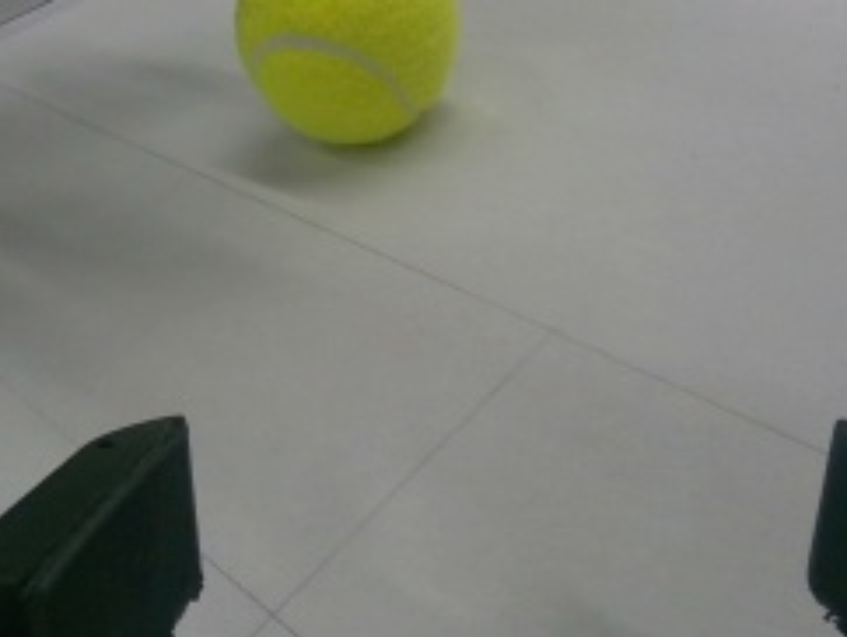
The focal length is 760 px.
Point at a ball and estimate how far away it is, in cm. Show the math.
Pixel: (348, 64)
Edges: (246, 73), (449, 73)
Span in pixels = 449 − 246 = 203 px
Real span ≈ 6.0 cm
Depth = focal length × real span ÷ span in pixels = 760 × 6.0 ÷ 203 = 22.5 cm
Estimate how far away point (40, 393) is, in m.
0.194
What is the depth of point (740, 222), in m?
0.201
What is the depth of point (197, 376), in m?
0.191
